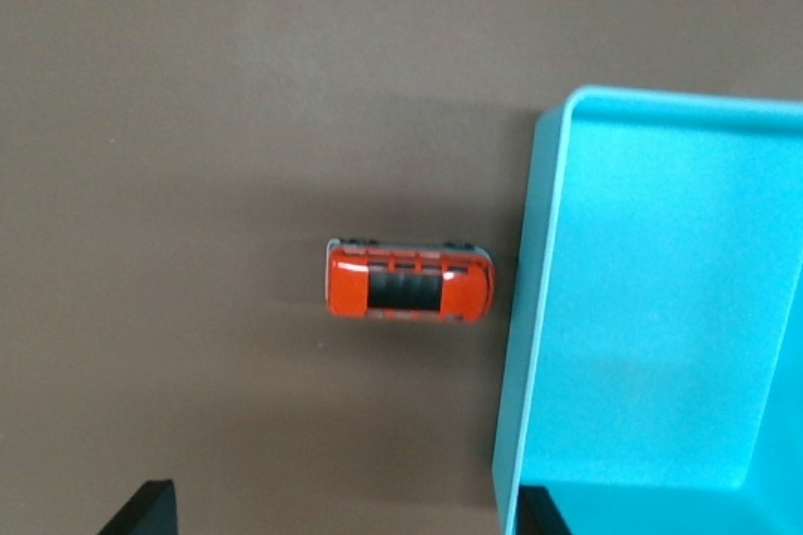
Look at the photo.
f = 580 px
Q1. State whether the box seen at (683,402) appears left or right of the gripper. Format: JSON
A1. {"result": "right"}

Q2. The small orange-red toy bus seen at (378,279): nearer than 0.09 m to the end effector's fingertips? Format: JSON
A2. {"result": false}

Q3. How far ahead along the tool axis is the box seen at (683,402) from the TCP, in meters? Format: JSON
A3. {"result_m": 0.302}

